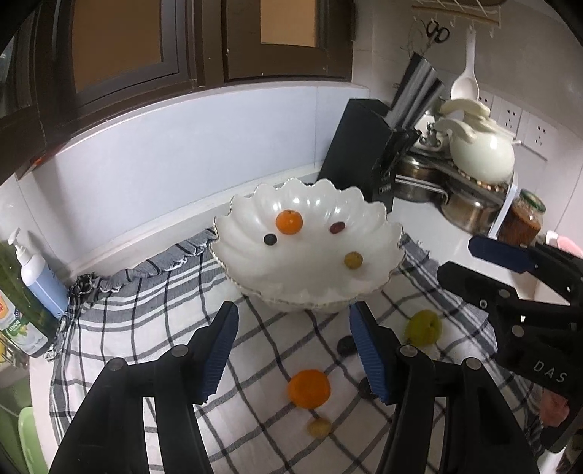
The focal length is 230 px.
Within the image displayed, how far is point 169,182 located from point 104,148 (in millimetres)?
135

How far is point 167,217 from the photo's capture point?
0.382m

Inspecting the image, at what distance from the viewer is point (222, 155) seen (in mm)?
391

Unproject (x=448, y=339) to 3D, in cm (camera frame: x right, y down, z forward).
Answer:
(22.1, 14.1, 25.1)

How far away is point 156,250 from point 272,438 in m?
0.358

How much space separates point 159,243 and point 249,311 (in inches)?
8.65

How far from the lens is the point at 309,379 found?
0.203m

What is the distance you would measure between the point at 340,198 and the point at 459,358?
339 millimetres

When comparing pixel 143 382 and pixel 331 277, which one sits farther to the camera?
pixel 331 277

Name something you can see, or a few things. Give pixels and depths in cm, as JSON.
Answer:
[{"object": "green fruit", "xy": [424, 327], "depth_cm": 23.4}, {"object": "yellowish grape", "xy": [353, 260], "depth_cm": 34.0}, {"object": "white scalloped bowl", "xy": [377, 254], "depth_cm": 34.7}, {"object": "reddish grape", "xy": [337, 227], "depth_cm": 41.0}, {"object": "dark grape", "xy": [270, 239], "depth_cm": 38.8}, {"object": "small yellow fruit", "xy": [318, 427], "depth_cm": 17.3}]

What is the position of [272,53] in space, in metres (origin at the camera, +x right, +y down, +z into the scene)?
(-0.040, -0.386, 0.377)

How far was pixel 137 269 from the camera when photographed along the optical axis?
1.136 feet

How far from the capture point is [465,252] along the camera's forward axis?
38.5 cm

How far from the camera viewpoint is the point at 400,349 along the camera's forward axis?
0.237 ft

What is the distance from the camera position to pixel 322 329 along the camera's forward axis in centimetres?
28.1

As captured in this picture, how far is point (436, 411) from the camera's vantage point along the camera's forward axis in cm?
17.7

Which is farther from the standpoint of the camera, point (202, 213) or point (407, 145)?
point (202, 213)

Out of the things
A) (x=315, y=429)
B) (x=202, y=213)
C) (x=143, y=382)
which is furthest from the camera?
(x=202, y=213)
